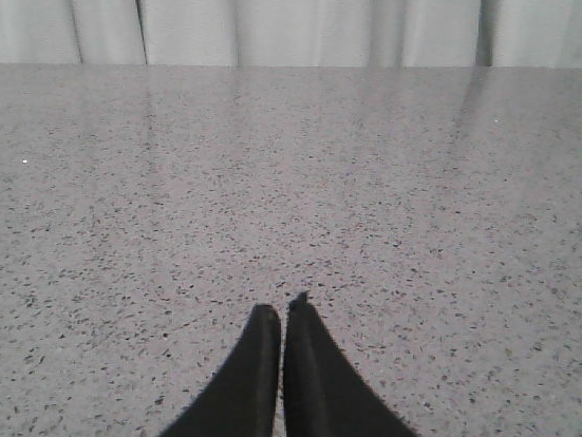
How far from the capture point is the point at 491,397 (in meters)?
0.20

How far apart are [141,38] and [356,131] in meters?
0.29

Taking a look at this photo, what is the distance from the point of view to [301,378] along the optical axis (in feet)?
0.29

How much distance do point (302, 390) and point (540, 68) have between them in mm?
656

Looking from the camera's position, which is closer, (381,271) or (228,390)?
(228,390)

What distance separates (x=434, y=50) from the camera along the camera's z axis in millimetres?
619

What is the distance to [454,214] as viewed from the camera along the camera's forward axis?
31.3 centimetres

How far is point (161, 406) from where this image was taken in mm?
187

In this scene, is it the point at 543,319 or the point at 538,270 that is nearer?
the point at 543,319

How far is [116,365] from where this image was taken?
0.20 m

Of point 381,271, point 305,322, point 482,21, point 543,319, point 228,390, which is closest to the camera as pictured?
point 228,390

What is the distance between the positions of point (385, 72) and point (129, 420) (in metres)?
0.51

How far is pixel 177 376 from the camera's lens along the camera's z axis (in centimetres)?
19.9

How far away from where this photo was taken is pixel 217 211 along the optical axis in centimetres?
30.7

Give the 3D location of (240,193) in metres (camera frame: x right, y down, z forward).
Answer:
(-0.032, -0.016, 0.327)

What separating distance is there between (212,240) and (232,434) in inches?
8.44

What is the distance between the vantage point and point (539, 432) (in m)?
0.18

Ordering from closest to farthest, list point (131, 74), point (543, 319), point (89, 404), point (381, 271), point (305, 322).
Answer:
point (305, 322), point (89, 404), point (543, 319), point (381, 271), point (131, 74)

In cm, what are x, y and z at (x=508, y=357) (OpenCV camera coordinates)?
(8.7, 5.5, 21.4)

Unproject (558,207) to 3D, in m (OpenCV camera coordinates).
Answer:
(0.164, -0.007, 0.325)

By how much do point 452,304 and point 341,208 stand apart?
0.317 ft
